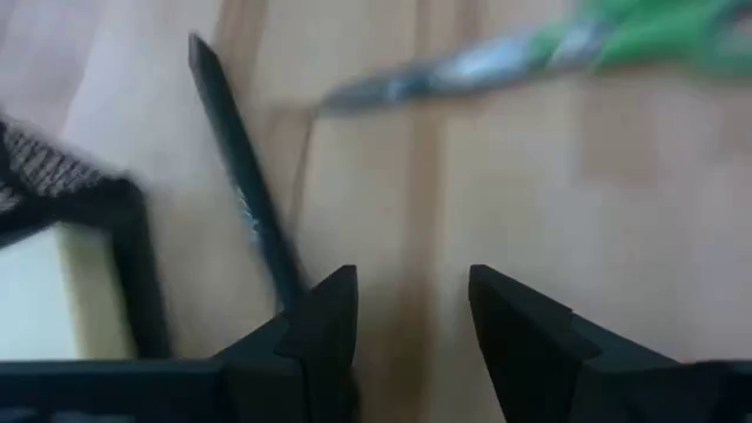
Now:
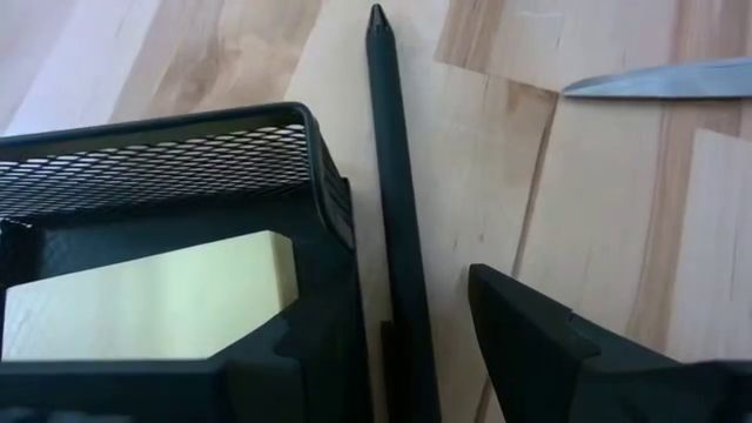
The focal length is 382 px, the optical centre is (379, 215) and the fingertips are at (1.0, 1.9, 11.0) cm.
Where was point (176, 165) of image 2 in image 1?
out of view
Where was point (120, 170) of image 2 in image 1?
out of view
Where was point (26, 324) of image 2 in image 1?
out of view
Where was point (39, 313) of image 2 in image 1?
out of view
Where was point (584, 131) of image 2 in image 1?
[343, 141]
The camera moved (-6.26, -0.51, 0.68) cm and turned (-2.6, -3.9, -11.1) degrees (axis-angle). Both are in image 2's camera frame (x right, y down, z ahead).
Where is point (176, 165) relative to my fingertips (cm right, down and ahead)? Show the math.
In image 1: out of view, so can't triangulate
Estimated depth ≈ 9.0 cm
Right of the camera = (x - centre x) * depth / focal length = (176 - 379) * 9.0 / 382 = -4.8 cm
Down from the camera = (y - centre y) * depth / focal length = (165 - 215) * 9.0 / 382 = -1.2 cm
Offset = (right, down, depth) - fingertips = (-4.8, -1.2, 9.0) - (1.0, 1.9, 11.0) = (-5.8, -3.1, -2.0) cm
If I closed now, would that point be between the fingertips? no
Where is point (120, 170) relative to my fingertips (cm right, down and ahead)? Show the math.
In image 1: out of view, so can't triangulate
Estimated depth ≈ 9.0 cm
Right of the camera = (x - centre x) * depth / focal length = (120 - 379) * 9.0 / 382 = -6.1 cm
Down from the camera = (y - centre y) * depth / focal length = (170 - 215) * 9.0 / 382 = -1.1 cm
Offset = (right, down, depth) - fingertips = (-6.1, -1.1, 9.0) - (1.0, 1.9, 11.0) = (-7.1, -3.0, -2.0) cm
If I closed now, would that point be between the fingertips? no
